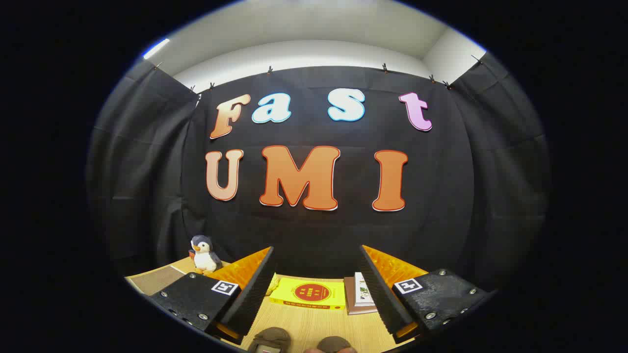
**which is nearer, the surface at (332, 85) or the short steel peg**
Not in view.

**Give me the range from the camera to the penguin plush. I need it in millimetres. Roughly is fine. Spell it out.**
Four hundred eighty-seven millimetres.

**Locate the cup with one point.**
Can't see any cup.

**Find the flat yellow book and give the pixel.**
(308, 293)

